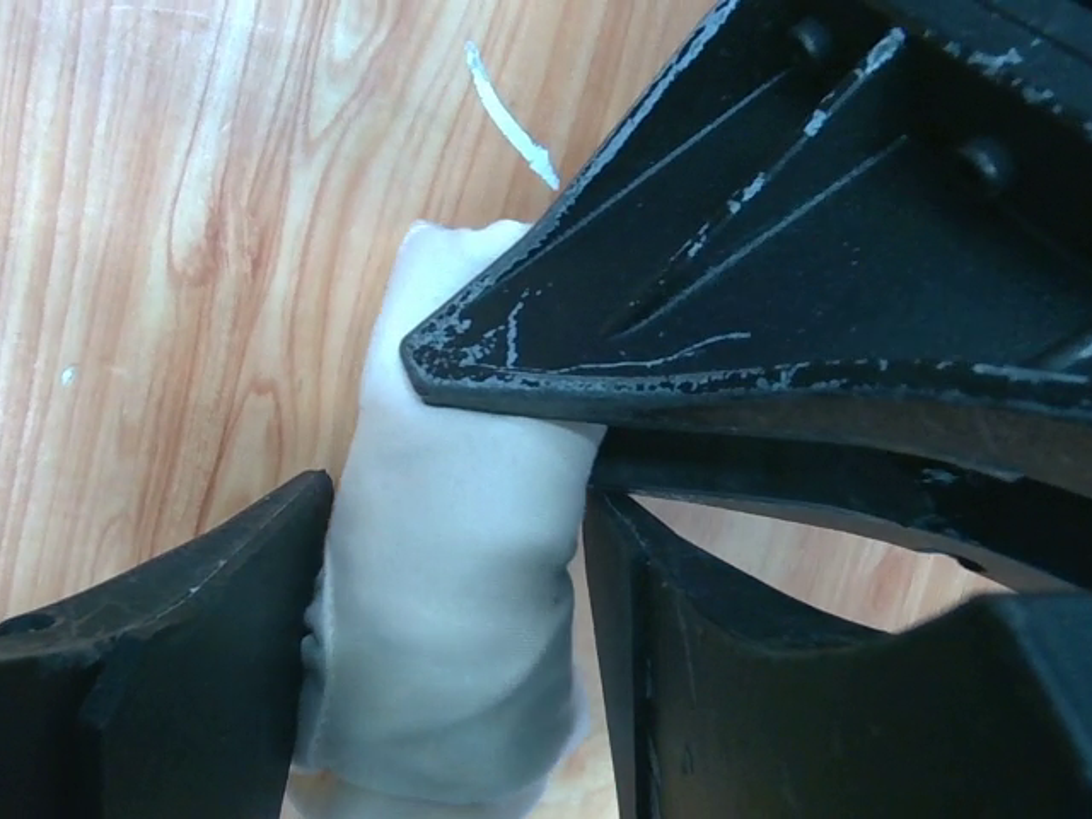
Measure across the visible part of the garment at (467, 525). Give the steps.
Real span ~ 4.1 cm
Opposite edges: (333, 512), (575, 536)
Apparent span = sqrt((575 - 333)**2 + (536 - 512)**2) = 243 px
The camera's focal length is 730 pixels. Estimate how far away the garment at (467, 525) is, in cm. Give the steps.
Depth = focal length * real span / apparent span = 730 * 4.1 / 243 = 12.3 cm
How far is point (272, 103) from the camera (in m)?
0.137
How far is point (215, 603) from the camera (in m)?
0.088
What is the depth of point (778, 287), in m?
0.091
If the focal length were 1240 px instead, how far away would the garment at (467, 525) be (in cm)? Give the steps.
Depth = focal length * real span / apparent span = 1240 * 4.1 / 243 = 20.9 cm
